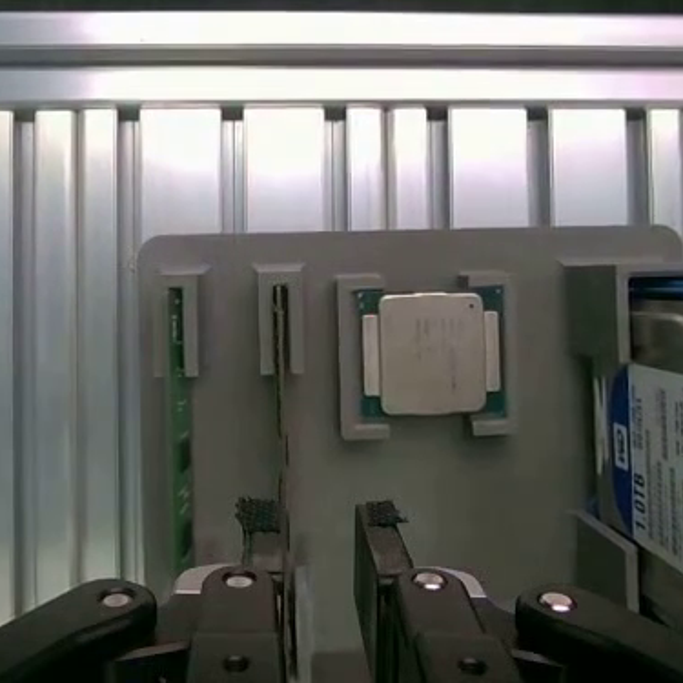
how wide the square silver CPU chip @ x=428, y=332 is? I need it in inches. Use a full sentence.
In reality, the square silver CPU chip @ x=428, y=332 is 1.5 inches wide.
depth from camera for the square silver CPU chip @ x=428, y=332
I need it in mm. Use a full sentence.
In camera coordinates, the square silver CPU chip @ x=428, y=332 has a depth of 255 millimeters.
